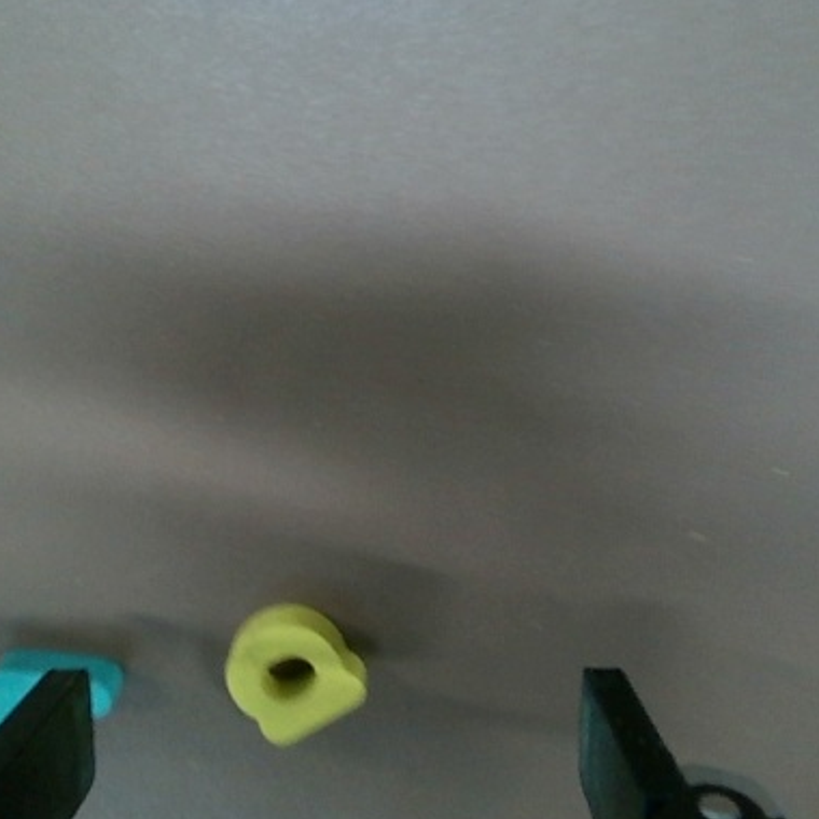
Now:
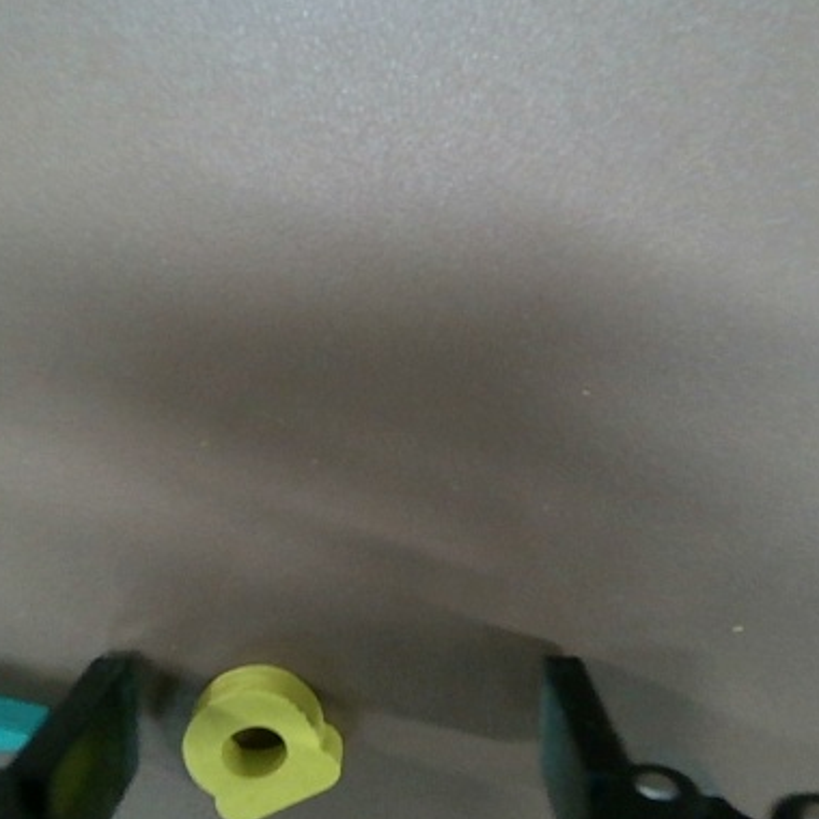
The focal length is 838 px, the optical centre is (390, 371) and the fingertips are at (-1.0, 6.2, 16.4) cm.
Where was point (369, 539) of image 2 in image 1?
[374, 495]
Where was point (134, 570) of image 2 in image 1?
[167, 531]
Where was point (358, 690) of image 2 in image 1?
[375, 621]
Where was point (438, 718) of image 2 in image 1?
[448, 641]
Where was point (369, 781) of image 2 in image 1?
[393, 699]
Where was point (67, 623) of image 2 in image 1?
[112, 584]
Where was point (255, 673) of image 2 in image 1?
[283, 610]
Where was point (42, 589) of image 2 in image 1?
[90, 555]
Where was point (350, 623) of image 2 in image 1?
[362, 563]
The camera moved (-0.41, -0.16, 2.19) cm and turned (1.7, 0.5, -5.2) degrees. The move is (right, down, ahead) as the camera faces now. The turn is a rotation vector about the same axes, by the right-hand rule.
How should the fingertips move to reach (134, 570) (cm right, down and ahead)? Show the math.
Same point in image 1: (167, 531)
Lens distortion: small
Corrected for the turn = (167, 531) rotated by (-1.7, -0.5, 5.2) degrees = (143, 536)
Disparity in y = 536 - 570 = -34 px
Pixels from centre = 536 - 371 = 165 px
Depth = (focal length × move down - pixels from centre × move ahead) / disparity = (838 × (-0.16) - 165 × 2.19) / (-34) = (-134.08 - 361.35) / (-34) = -495.43 / (-34) = 14.6 cm
Right of the camera = (x - centre x) × depth / focal length = (134 - 390) × 14.6 / 838 = -4.5 cm
Down from the camera = (y - centre y) × depth / focal length = (570 - 371) × 14.6 / 838 = 3.5 cm
From the fingertips = (right, down, depth) - fingertips = (-4.5, 3.5, 14.6) - (-1.0, 6.2, 16.4) = (-3.5, -2.7, -1.8) cm
If I closed now, would that point be between the fingertips? no
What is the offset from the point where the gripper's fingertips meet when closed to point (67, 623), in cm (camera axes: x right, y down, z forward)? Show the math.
Same point in image 1: (112, 584)
Lens distortion: small
Corrected for the turn = (112, 584) rotated by (-1.7, -0.5, 5.2) degrees = (82, 585)
Disparity in y = 585 - 623 = -38 px
Pixels from centre = 585 - 371 = 214 px
Depth = (focal length × move down - pixels from centre × move ahead) / disparity = (838 × (-0.16) - 214 × 2.19) / (-38) = (-134.08 - 468.66) / (-38) = -602.74 / (-38) = 15.9 cm
Right of the camera = (x - centre x) × depth / focal length = (67 - 390) × 15.9 / 838 = -6.1 cm
Down from the camera = (y - centre y) × depth / focal length = (623 - 371) × 15.9 / 838 = 4.8 cm
From the fingertips = (right, down, depth) - fingertips = (-6.1, 4.8, 15.9) - (-1.0, 6.2, 16.4) = (-5.1, -1.4, -0.5) cm
If I closed now, would that point be between the fingertips? no
